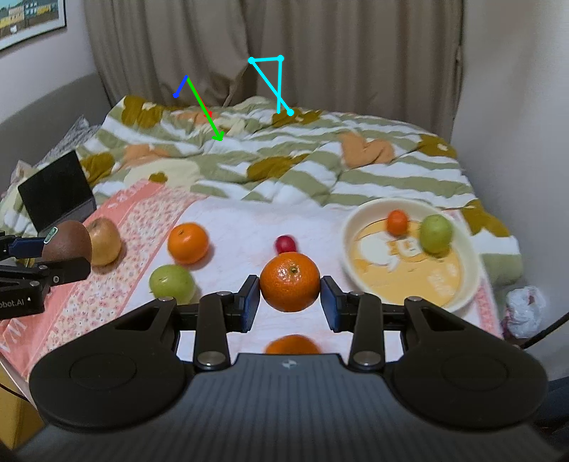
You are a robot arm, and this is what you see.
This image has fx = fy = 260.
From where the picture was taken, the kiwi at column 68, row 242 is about 15.5 centimeters away.
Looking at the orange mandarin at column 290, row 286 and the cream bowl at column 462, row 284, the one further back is the cream bowl.
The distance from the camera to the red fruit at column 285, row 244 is 34.0 centimeters.
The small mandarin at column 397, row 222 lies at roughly 35.2 centimeters from the camera.
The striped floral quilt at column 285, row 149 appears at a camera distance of 94.7 centimeters.
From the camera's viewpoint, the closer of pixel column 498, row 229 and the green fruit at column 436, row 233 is the green fruit at column 436, row 233.
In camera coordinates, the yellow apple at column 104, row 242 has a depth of 31.2 centimeters.
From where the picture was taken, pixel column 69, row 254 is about 15.2 centimeters away.
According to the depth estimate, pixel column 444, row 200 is 72.1 centimeters from the camera.
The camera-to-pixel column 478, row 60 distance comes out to 78.7 centimeters.
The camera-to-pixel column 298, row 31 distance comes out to 112.7 centimeters.
